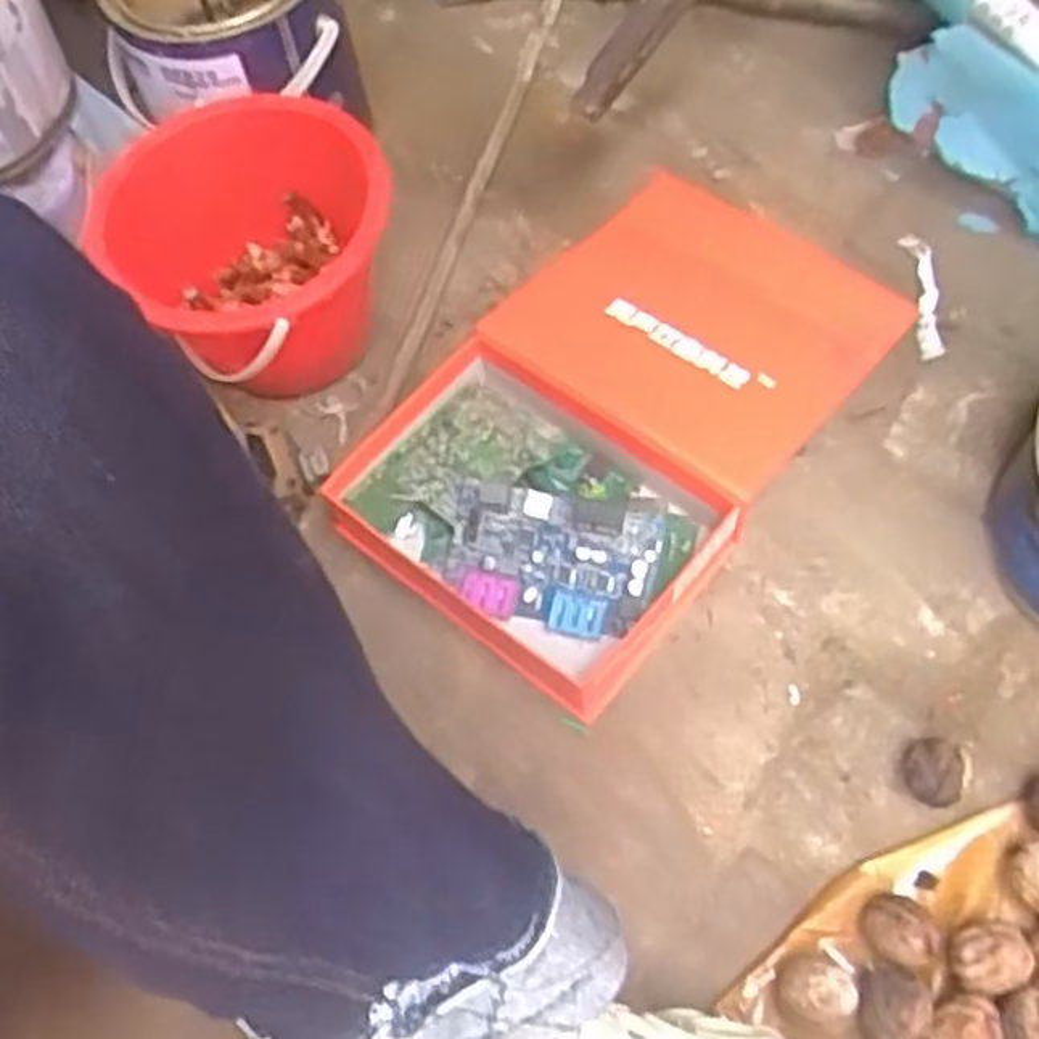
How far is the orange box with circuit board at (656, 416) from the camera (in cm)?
69.4
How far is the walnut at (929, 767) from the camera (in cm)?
58.0
